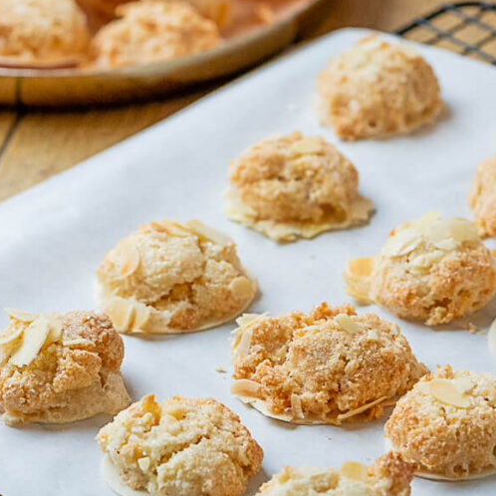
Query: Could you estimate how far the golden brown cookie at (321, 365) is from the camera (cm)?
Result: 57.3 cm
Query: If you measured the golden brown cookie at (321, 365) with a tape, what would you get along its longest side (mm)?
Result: 53 mm
